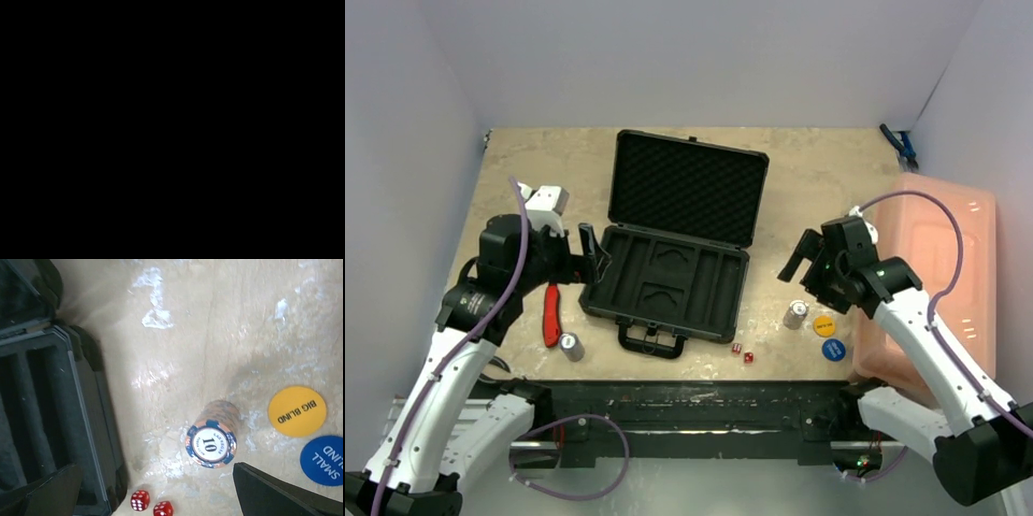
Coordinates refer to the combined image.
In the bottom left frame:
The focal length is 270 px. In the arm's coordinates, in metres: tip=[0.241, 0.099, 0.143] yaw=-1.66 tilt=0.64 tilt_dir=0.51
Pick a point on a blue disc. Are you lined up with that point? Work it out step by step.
Blue disc: pixel (331, 460)
Going straight down, the gripper lands at: (191, 430)
Offset right in the image ~ 0.112 m
Offset up in the image ~ -0.037 m
Image right, in the arm's axes = (cos(yaw), sin(yaw)) = (cos(-1.66), sin(-1.66)) = (-0.089, -0.996)
Image up, in the arm's axes = (-sin(yaw), cos(yaw)) = (0.996, -0.089)
Move = offset right * image right + offset up * image up = 0.112 * (-0.089, -0.996) + (-0.037) * (0.996, -0.089) = (-0.047, -0.108) m
Target = tip + move = (0.241, 0.099) + (-0.047, -0.108) = (0.194, -0.009) m
Length of the move = sqrt((-0.047)**2 + (-0.108)**2) = 0.118 m
Lined up (within 0.02 m)? 0.118 >= 0.02, so no
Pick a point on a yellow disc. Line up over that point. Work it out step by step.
Yellow disc: pixel (297, 410)
Going straight down, the gripper lands at: (191, 430)
Offset right in the image ~ 0.080 m
Offset up in the image ~ 0.006 m
Image right, in the arm's axes = (cos(yaw), sin(yaw)) = (cos(-1.66), sin(-1.66)) = (-0.089, -0.996)
Image up, in the arm's axes = (-sin(yaw), cos(yaw)) = (0.996, -0.089)
Move = offset right * image right + offset up * image up = 0.080 * (-0.089, -0.996) + 0.006 * (0.996, -0.089) = (-0.001, -0.080) m
Target = tip + move = (0.241, 0.099) + (-0.001, -0.080) = (0.240, 0.019) m
Length of the move = sqrt((-0.001)**2 + (-0.080)**2) = 0.080 m
Already lined up (within 0.02 m)? 0.080 >= 0.02, so no
